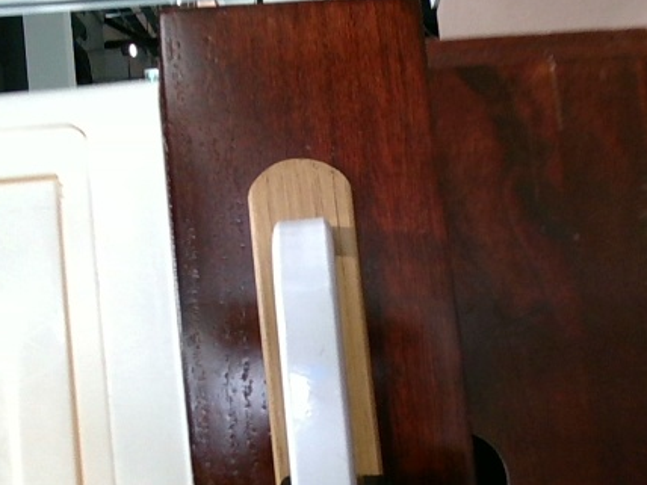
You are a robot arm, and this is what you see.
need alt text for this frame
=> Close-up of dark reddish-brown wood beside a lighter panel, with a fitting mounted on it.
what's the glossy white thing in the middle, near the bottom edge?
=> It looks like a white bar-shaped handle.
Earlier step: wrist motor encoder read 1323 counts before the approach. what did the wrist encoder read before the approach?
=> 1323 counts
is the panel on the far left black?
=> No, it's white.
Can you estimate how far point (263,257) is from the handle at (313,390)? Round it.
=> 5 cm.
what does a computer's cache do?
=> It keeps frequently used data in fast storage so it can be accessed more quickly.
